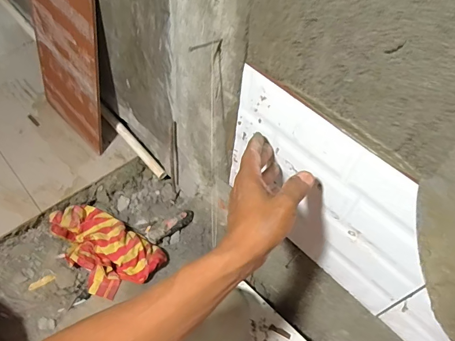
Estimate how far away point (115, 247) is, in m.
0.762
